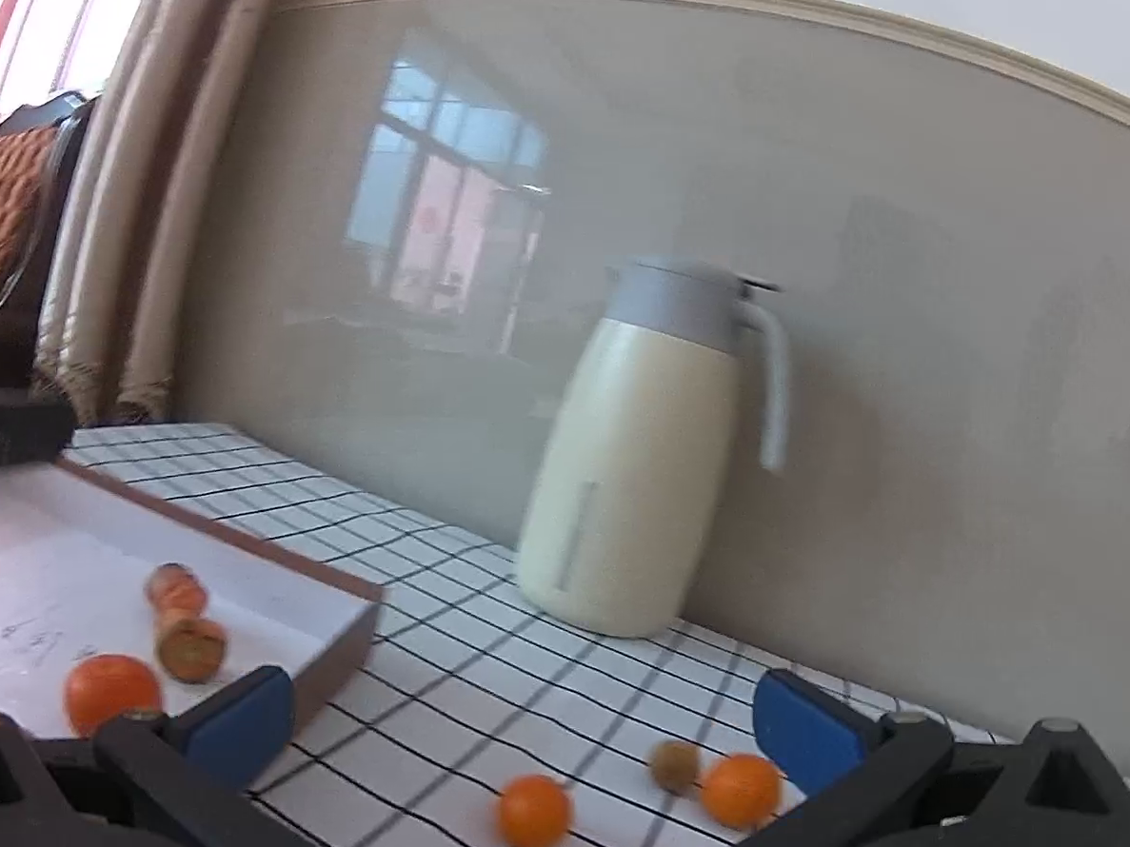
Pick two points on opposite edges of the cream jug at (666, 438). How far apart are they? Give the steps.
True span ≈ 27.4 cm
Opposite edges: (580, 628), (739, 279)
Span in pixels = √((739 - 580)² + (628 - 279)²) = 384 px
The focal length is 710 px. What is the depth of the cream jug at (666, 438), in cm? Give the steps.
Depth = focal length · true span / span in pixels = 710 · 27.4 / 384 = 50.7 cm
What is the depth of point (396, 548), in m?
0.567
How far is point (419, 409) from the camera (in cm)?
69.1
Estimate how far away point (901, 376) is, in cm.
51.0
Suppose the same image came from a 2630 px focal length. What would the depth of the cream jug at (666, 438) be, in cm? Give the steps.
Depth = focal length · true span / span in pixels = 2630 · 27.4 / 384 = 187.7 cm
